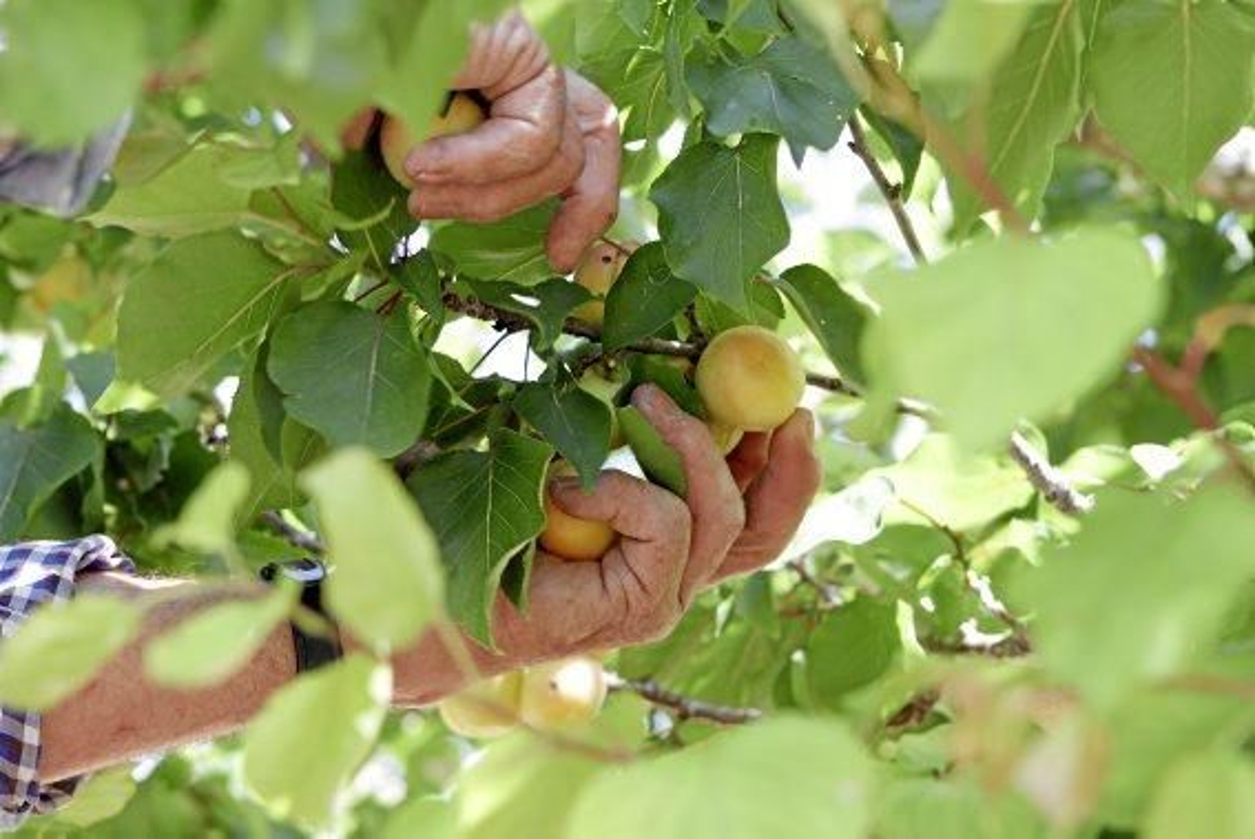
what depth is the small fruit near <749, 379> at
(Unit: metres) A rough figure will do. Just the number.
1.38
Could you tell me how far apart the small fruit near <749, 379> and the leaf near <1017, 317> really are, in metres? A rough figure will do. Just the number.
0.54
Of the leaf near <1017, 317> and the spot at <1147, 87>, which has the smaller depth?
leaf near <1017, 317>
From the camera, how far is the spot at <366, 567>, in metres? A rough figure will do. Just the number.
0.85
I'd like to know the distance between the spot at <919, 499> and the spot at <366, 567>. (Unit: metres) A rough figure will do. Just the number.
0.82
